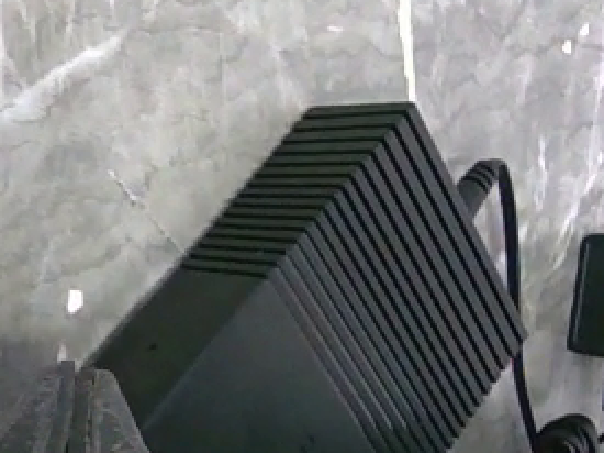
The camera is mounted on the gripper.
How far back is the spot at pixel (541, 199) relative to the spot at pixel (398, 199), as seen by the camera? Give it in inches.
3.4
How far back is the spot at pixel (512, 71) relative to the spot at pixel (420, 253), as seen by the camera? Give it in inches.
2.7
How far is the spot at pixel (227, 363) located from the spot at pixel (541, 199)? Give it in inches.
5.7
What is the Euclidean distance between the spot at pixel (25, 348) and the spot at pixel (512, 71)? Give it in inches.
6.2
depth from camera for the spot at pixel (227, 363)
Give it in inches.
6.3
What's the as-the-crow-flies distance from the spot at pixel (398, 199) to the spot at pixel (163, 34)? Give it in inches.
2.2
